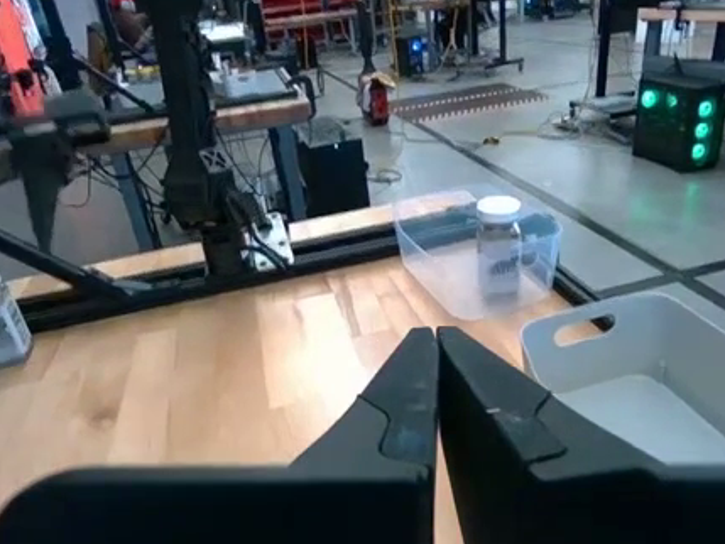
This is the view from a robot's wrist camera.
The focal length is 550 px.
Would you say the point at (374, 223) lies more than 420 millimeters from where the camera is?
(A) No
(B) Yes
(B) Yes
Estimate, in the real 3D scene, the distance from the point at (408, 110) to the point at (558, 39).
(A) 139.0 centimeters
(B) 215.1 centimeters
(B) 215.1 centimeters
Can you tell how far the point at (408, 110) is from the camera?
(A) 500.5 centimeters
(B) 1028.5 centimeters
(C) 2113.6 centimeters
(A) 500.5 centimeters
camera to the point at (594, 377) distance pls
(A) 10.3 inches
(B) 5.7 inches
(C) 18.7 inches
(C) 18.7 inches
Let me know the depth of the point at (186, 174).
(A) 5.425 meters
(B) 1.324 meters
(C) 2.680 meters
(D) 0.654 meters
(D) 0.654 meters
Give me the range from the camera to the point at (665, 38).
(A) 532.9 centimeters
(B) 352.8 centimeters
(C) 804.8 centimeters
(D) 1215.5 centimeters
(B) 352.8 centimeters
